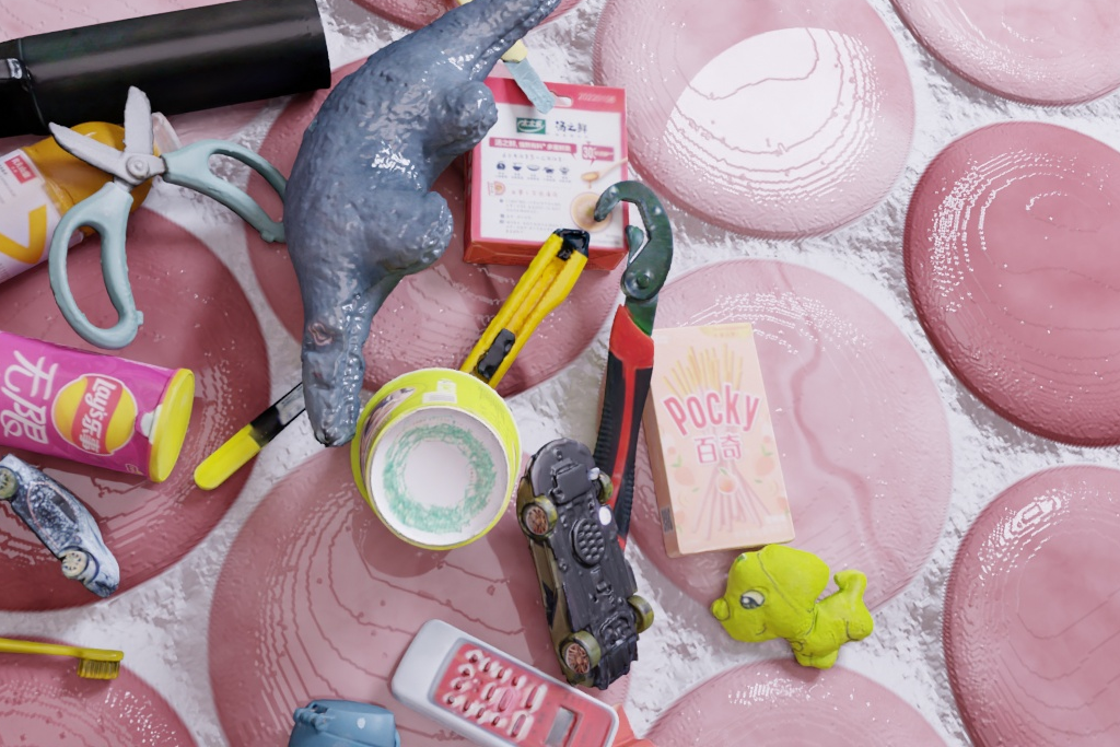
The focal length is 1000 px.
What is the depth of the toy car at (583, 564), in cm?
62.9
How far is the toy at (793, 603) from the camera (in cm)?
66.8
